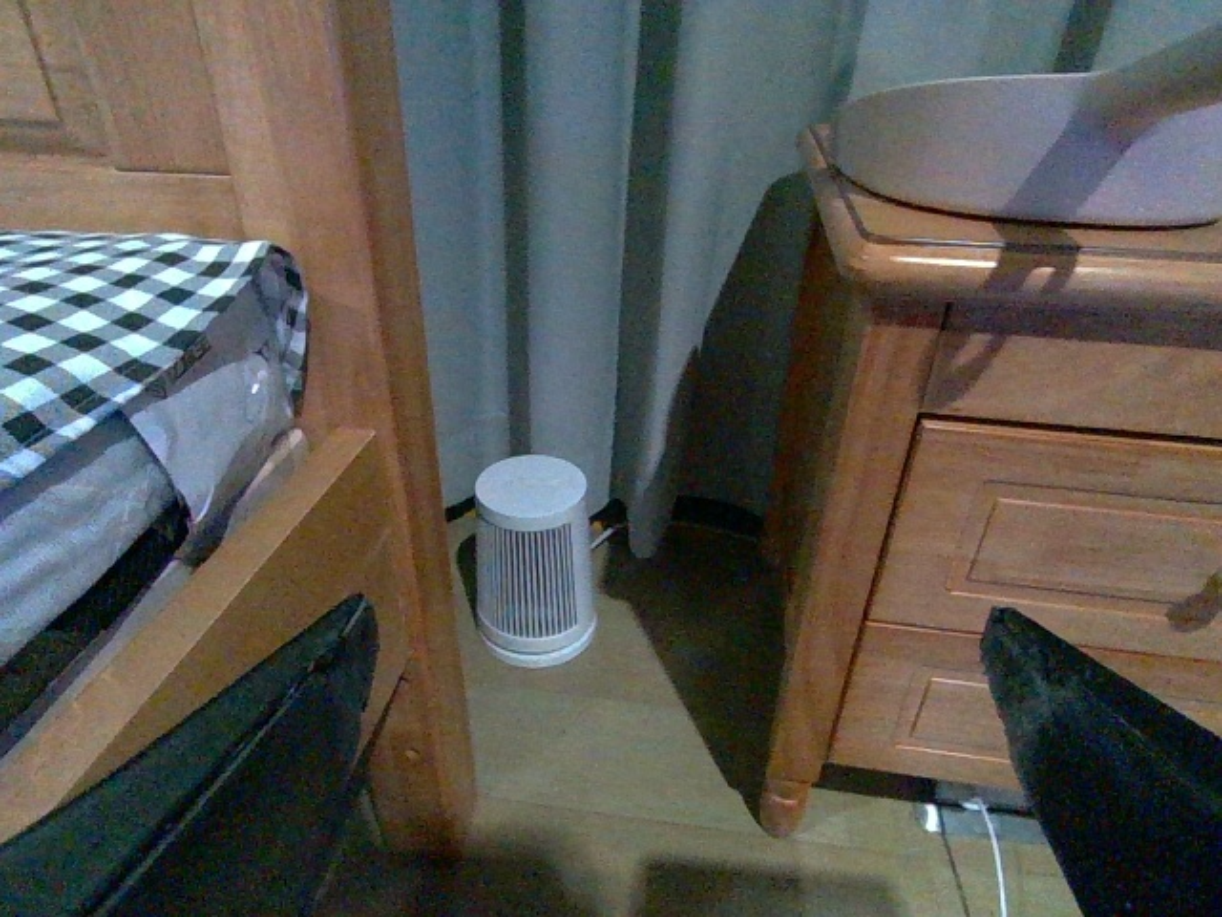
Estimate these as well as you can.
Lengthwise, the small white slatted canister comes in at around 22.4 centimetres.
The physical width of the small white slatted canister comes out to 11.5 centimetres.
Relative to the camera, the nightstand sits at a depth of 42.2 centimetres.
Between the small white slatted canister and the wooden post, the one closer to the camera is the wooden post.
In this image, the depth of the checked cover is roughly 25.6 centimetres.
